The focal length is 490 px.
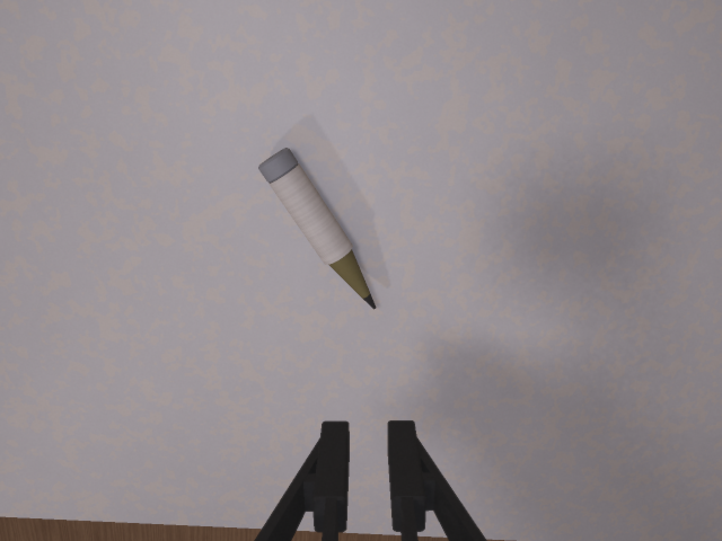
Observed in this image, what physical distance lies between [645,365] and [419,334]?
0.137 m

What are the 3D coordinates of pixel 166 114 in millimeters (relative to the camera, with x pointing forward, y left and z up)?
(226, 90, 72)

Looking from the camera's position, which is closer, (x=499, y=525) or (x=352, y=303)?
(x=352, y=303)

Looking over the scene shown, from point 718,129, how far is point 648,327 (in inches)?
4.30

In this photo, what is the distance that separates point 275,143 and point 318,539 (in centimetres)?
147.4

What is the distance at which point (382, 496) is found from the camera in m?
0.317

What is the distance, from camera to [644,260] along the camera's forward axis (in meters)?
0.264

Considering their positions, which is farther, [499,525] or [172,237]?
[499,525]

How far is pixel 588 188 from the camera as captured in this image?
24.8 cm

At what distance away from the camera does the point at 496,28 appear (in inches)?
8.62

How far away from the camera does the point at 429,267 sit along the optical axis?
10.24 inches

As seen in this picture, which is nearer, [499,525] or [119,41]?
[119,41]

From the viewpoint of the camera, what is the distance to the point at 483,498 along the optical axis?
0.322 metres

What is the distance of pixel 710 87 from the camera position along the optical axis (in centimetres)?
23.2

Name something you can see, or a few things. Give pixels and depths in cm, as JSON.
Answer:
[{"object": "marker", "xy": [314, 219], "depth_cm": 23.0}]

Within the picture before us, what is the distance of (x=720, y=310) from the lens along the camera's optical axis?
27.7cm

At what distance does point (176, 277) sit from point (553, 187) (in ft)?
0.650

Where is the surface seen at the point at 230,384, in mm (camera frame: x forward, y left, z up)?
(282, 75, -66)
